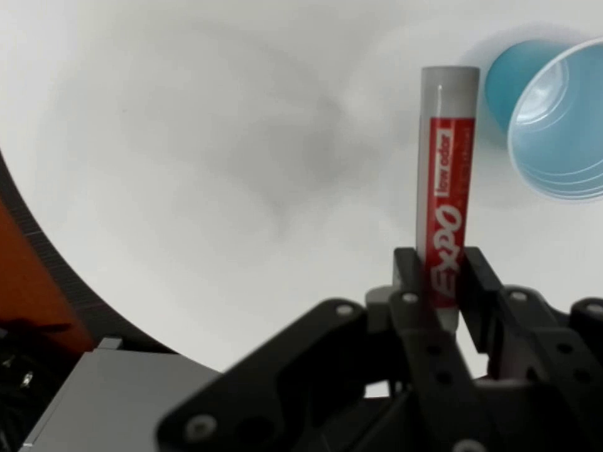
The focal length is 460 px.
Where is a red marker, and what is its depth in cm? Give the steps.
Pixel: (447, 157)
Endpoints: (417, 196), (468, 200)
Apparent size = √((468 − 417)² + (200 − 196)²) = 51 px
Real size ≈ 1.7 cm
Depth = focal length × real size ÷ apparent size = 460 × 1.7 ÷ 51 = 15.3 cm
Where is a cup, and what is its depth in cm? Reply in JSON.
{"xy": [600, 119], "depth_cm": 32.0}
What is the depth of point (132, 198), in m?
0.409
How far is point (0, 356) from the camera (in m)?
1.384
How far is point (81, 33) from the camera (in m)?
0.338
